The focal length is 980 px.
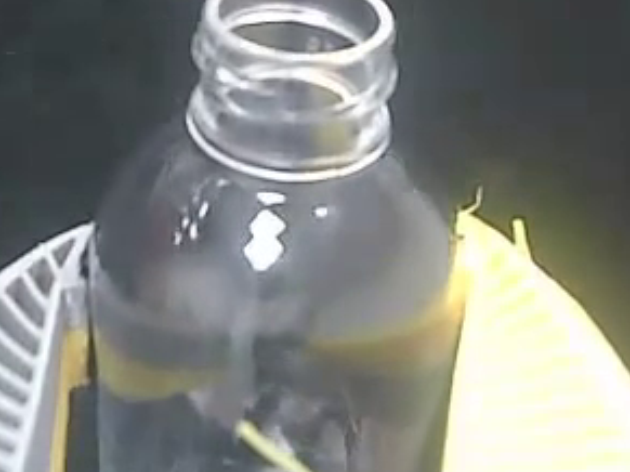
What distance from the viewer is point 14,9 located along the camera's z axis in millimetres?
267

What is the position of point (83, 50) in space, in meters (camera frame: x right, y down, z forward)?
(-0.066, -0.052, 0.271)

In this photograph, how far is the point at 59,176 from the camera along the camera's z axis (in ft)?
0.83

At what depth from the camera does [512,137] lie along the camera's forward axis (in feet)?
1.10

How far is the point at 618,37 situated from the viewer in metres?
0.39

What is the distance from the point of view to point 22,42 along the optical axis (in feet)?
0.87

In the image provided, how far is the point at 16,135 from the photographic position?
251 millimetres

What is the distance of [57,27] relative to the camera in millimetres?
271

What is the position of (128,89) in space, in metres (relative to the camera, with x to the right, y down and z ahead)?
(-0.053, -0.041, 0.273)

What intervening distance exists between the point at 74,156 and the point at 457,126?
132 millimetres

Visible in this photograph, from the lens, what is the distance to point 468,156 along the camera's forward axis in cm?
32.3
